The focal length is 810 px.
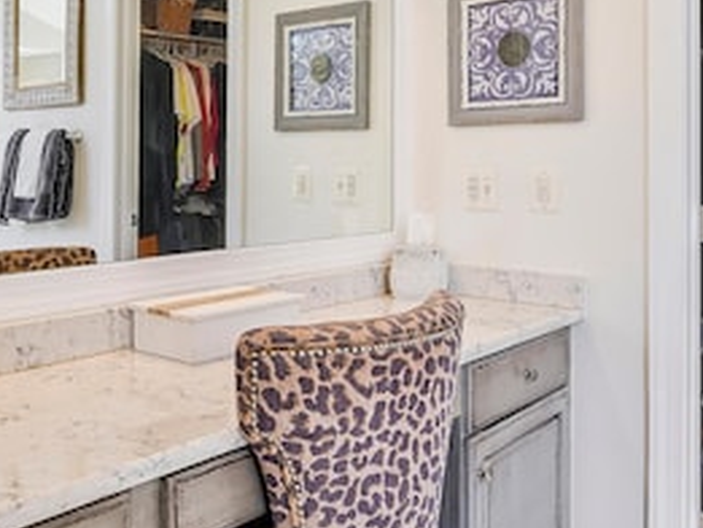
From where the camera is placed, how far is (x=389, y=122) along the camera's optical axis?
2439mm

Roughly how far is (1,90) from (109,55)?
27 centimetres

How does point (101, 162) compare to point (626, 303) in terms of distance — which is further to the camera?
point (626, 303)

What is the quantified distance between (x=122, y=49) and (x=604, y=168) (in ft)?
4.13

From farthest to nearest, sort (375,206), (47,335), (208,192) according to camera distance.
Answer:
(375,206) → (208,192) → (47,335)

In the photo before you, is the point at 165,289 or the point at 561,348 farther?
the point at 561,348

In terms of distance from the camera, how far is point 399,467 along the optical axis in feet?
4.40

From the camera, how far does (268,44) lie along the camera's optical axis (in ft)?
6.85

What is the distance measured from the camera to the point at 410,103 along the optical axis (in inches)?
97.1

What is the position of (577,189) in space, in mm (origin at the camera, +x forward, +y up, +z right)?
(2185, 207, 607)

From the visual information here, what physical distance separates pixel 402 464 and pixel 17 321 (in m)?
0.77

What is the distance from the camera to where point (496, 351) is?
6.15 feet

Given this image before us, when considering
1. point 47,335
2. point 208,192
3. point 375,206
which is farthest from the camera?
point 375,206

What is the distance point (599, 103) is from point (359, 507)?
4.29ft

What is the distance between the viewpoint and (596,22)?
2.10m

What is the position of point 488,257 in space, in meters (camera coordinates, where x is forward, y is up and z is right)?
(2.37, 0.03, 0.40)

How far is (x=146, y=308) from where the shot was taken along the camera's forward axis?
1693 millimetres

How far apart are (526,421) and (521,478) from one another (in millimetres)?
130

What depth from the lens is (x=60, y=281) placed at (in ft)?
5.35

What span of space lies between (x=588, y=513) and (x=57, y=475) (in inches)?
63.7

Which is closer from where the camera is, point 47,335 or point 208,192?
point 47,335

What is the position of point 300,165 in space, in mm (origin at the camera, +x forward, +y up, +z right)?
(2199, 276, -142)

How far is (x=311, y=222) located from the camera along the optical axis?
2234mm
